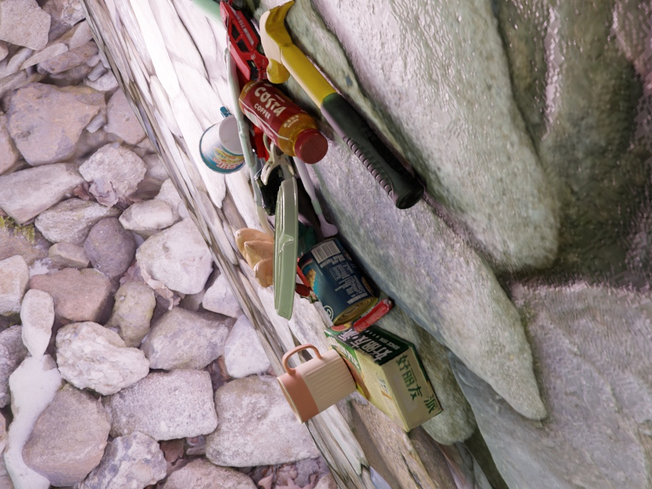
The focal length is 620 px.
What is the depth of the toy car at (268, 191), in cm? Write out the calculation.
Edges: (259, 172), (271, 215)
Physical span ≈ 7.9 cm
Span in the image = √((271 - 259)² + (215 - 172)²) = 45 px
Distance from the camera = focal length · physical span / span in the image = 620 · 7.9 / 45 = 108.8 cm
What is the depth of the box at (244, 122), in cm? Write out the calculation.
Edges: (225, 50), (256, 173)
Physical span ≈ 19.6 cm
Span in the image = √((256 - 225)² + (173 - 50)²) = 127 px
Distance from the camera = focal length · physical span / span in the image = 620 · 19.6 / 127 = 95.7 cm
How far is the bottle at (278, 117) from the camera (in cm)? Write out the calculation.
Edges: (245, 83), (321, 159)
Physical span ≈ 14.1 cm
Span in the image = √((321 - 245)² + (159 - 83)²) = 107 px
Distance from the camera = focal length · physical span / span in the image = 620 · 14.1 / 107 = 81.7 cm
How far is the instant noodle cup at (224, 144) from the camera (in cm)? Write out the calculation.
Edges: (223, 118), (234, 172)
Physical span ≈ 9.9 cm
Span in the image = √((234 - 223)² + (172 - 118)²) = 55 px
Distance from the camera = focal length · physical span / span in the image = 620 · 9.9 / 55 = 111.6 cm
